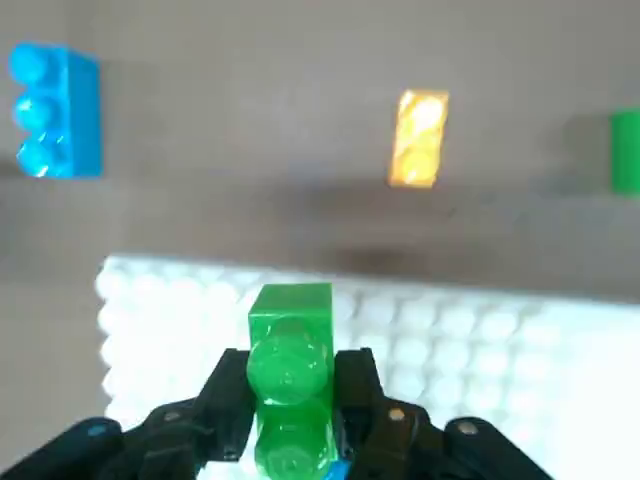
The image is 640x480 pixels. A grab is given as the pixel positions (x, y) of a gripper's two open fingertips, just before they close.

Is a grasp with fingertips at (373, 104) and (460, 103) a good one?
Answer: Yes

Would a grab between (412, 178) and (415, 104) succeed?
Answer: No

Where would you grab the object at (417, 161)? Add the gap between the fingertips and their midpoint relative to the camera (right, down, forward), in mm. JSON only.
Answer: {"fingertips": [[378, 140], [449, 144]], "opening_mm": 52, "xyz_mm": [67, -75, 286]}

